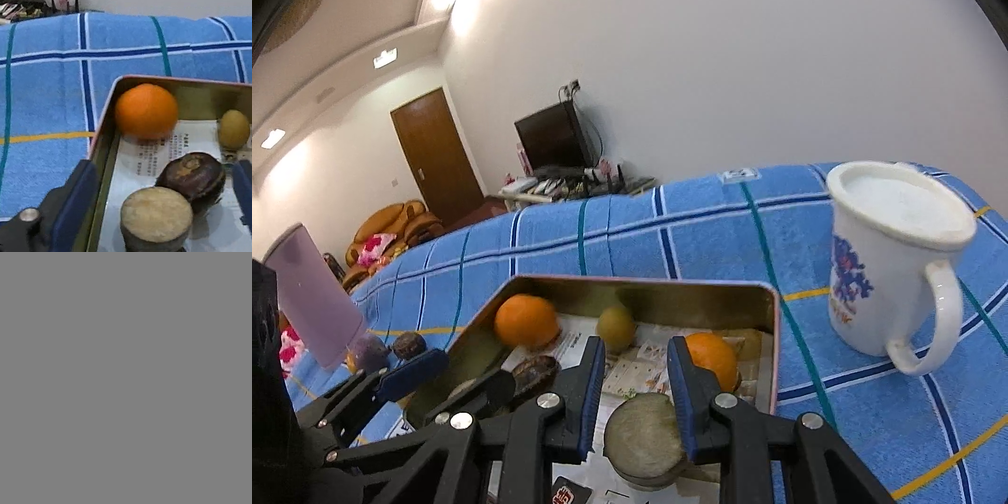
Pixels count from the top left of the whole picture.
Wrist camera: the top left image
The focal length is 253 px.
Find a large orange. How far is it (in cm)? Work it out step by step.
Pixel: (146, 111)
Edge pixels: (146, 83), (146, 141)
Size in pixels = 141 - 83 = 58 px
Real size: about 4.2 cm
Depth = focal length * real size / size in pixels = 253 * 4.2 / 58 = 18.3 cm
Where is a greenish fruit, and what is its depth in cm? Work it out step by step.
Pixel: (235, 129)
Edge pixels: (217, 130), (250, 130)
Size in pixels = 250 - 217 = 33 px
Real size: about 2.6 cm
Depth = focal length * real size / size in pixels = 253 * 2.6 / 33 = 19.9 cm
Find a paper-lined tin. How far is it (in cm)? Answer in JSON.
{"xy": [98, 148], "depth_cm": 14.9}
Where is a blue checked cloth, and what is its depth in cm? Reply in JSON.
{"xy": [5, 86], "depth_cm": 20.7}
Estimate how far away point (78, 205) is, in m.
0.086
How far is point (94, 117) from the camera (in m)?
0.219
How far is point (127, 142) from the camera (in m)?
0.197
